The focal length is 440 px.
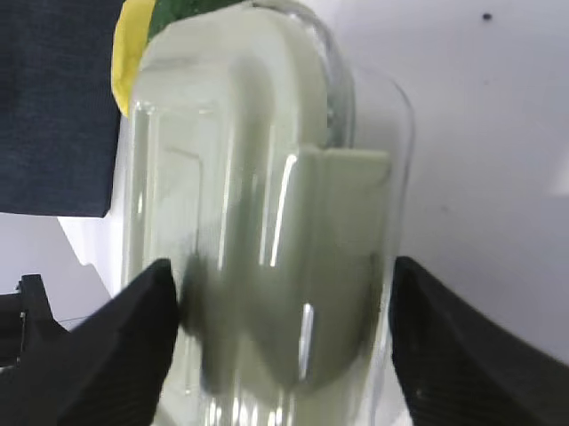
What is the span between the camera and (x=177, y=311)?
0.115m

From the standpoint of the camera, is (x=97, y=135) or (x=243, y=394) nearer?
(x=243, y=394)

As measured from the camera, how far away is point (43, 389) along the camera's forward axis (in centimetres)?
6.4

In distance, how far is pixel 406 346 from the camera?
0.104m

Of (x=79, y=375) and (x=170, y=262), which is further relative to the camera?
(x=170, y=262)

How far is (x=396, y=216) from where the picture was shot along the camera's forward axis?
13.6 cm

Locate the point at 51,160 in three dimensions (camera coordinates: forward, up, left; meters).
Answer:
(0.337, 0.028, 0.181)

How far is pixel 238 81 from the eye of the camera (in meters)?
0.090

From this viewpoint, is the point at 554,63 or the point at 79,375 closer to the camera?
the point at 79,375

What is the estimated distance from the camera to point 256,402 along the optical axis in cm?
9.5

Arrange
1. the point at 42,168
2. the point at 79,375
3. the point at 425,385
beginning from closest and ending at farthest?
the point at 79,375 → the point at 425,385 → the point at 42,168

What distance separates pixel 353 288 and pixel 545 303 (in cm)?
4.8

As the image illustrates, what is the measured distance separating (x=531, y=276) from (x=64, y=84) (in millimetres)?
322

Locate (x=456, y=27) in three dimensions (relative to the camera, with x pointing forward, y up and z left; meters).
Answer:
(0.118, 0.045, -0.046)

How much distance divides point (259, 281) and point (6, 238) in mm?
1250

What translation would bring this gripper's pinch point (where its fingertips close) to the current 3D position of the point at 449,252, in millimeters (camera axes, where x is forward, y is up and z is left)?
(1, 10, -47)

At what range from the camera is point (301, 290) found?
0.085m

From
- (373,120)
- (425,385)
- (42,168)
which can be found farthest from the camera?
(42,168)

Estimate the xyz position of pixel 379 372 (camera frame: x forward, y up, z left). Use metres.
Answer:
(0.143, -0.057, -0.030)

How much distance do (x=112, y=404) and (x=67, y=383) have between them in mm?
14

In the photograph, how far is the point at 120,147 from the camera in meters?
0.363

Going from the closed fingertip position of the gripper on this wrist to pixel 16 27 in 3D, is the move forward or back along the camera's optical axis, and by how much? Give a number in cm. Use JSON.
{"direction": "forward", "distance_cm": 16.7}

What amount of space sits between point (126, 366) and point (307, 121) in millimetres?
58

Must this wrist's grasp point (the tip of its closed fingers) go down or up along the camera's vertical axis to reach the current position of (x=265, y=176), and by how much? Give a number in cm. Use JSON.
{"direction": "up", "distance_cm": 3.0}

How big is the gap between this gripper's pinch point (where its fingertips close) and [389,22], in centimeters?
8.7

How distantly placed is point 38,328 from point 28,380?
0.603 metres

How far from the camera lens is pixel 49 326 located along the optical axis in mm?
596
